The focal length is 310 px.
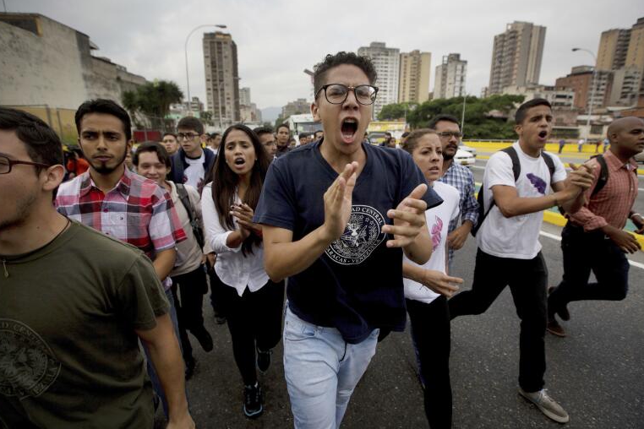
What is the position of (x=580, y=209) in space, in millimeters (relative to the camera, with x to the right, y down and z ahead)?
(2363, -53, 2778)

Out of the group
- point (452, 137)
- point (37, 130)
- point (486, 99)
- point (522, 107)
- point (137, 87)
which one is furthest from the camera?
point (486, 99)

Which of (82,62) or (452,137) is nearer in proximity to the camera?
(452,137)

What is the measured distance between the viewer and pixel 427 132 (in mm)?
2622

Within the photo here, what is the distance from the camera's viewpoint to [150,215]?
2.18m

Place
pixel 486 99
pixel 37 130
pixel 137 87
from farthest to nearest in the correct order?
1. pixel 486 99
2. pixel 137 87
3. pixel 37 130

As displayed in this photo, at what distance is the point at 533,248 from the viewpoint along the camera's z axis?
2.50 meters

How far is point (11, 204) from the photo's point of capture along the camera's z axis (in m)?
1.13

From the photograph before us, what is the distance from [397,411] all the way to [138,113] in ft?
144

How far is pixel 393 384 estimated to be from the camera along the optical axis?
2621 millimetres

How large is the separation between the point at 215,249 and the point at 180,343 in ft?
3.13

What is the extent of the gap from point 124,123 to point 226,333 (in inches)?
92.3

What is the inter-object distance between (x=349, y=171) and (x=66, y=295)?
3.74 feet

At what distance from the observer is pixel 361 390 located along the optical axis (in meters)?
2.58

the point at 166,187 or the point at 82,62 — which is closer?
the point at 166,187

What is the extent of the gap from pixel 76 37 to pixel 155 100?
9.67 meters

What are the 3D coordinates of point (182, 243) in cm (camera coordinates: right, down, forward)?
(-127, 26, 288)

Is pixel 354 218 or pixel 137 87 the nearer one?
pixel 354 218

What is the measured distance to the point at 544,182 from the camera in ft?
8.50

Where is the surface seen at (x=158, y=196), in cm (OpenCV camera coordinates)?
(-116, -13, 224)

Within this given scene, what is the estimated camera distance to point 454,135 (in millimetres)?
3342

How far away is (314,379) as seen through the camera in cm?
150

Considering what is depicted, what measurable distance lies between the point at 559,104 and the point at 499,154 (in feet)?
308
